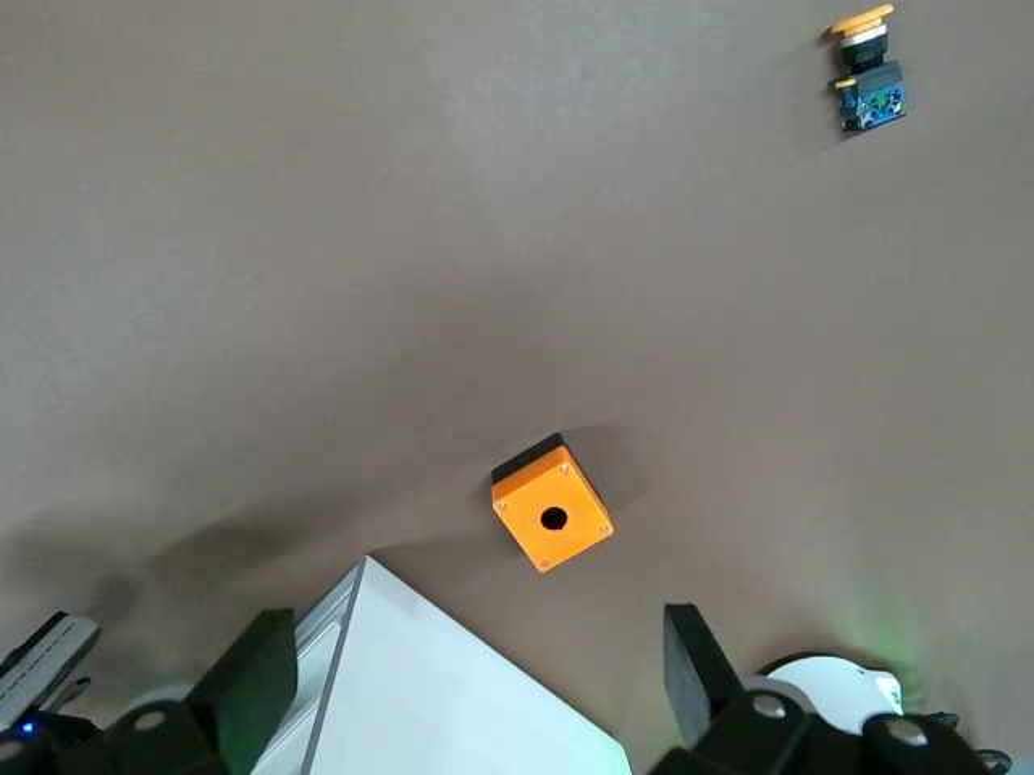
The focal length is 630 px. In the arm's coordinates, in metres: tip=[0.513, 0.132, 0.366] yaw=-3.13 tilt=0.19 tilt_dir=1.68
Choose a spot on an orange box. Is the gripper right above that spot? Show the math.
Orange box: pixel (546, 504)
Where the gripper would land: (494, 327)
Error right in the picture ≈ 0.040 m
Error up in the picture ≈ -0.131 m
Picture right, in the arm's axes = (cos(yaw), sin(yaw)) = (cos(-3.13), sin(-3.13)) = (-1.000, -0.012)
Picture up, in the arm's axes = (-sin(yaw), cos(yaw)) = (0.012, -1.000)
Move = error right × picture right + error up × picture up = 0.040 × (-1.000, -0.012) + (-0.131) × (0.012, -1.000) = (-0.042, 0.131) m
Target = tip + move = (0.513, 0.132) + (-0.042, 0.131) = (0.471, 0.263) m
Length of the move = √((-0.042)² + 0.131²) = 0.138 m
Lined up (within 0.02 m)? 0.138 ≥ 0.02, so no
